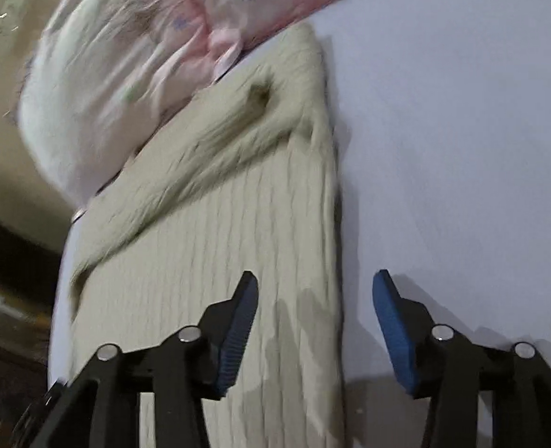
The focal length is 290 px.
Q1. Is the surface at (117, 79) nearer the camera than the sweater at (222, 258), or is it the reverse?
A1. The sweater at (222, 258)

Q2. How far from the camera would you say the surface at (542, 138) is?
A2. Approximately 9.4 cm

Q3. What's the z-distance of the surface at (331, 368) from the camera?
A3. Approximately 12.0 cm

